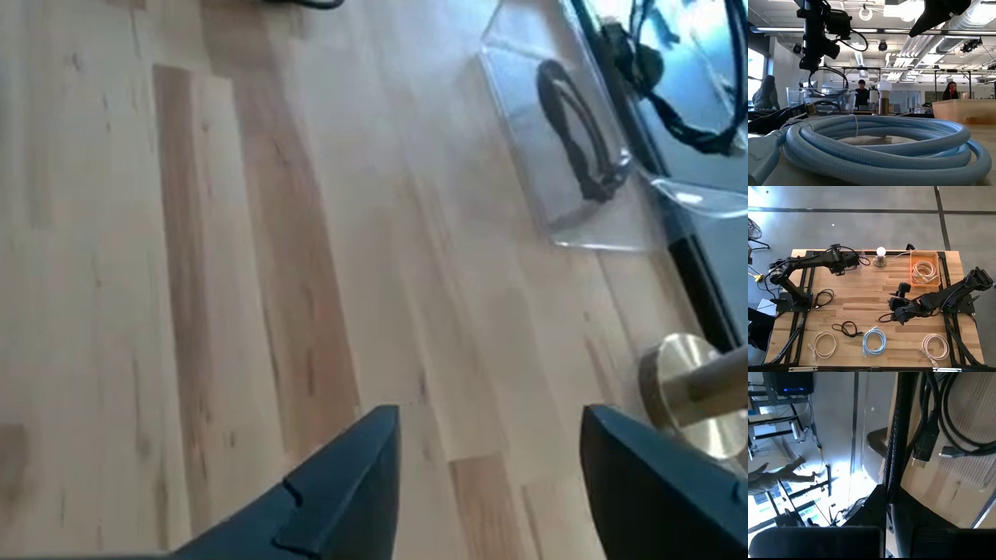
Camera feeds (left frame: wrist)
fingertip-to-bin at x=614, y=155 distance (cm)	35.2
